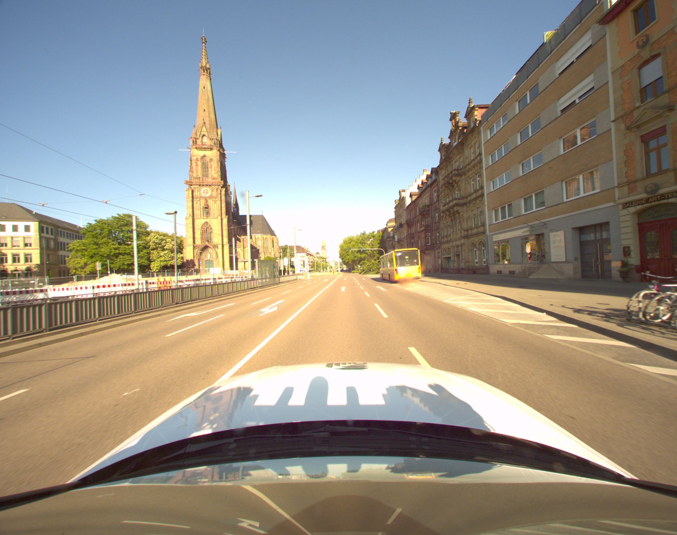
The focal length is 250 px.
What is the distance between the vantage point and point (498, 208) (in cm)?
2676

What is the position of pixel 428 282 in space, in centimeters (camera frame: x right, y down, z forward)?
(761, 143, 2268)

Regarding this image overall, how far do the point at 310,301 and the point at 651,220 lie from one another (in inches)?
715

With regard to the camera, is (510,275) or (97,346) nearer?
(97,346)

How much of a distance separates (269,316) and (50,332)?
594 centimetres

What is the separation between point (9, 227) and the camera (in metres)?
70.8

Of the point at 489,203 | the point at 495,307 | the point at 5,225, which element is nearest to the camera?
the point at 495,307

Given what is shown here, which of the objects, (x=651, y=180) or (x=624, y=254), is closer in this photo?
(x=651, y=180)

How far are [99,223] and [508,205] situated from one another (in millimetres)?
85718

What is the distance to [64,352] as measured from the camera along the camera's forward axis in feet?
19.6

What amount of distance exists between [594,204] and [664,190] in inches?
150

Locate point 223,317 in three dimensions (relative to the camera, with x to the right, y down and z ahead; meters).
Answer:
(-4.43, 1.88, 9.38)

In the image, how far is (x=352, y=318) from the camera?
777 centimetres

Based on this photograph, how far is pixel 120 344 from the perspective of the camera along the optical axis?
6307 mm

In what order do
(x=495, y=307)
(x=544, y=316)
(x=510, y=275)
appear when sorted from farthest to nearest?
(x=510, y=275) → (x=495, y=307) → (x=544, y=316)

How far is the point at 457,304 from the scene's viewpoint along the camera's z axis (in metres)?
9.88

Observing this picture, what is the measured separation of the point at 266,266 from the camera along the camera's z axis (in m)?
26.4

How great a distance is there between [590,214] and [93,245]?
293 feet

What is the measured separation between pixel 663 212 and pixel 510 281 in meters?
7.65

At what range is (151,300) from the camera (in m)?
10.8

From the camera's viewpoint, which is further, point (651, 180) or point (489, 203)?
point (489, 203)

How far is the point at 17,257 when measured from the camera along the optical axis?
71438mm

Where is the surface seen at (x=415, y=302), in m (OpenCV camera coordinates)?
(3.12, 1.56, 10.88)
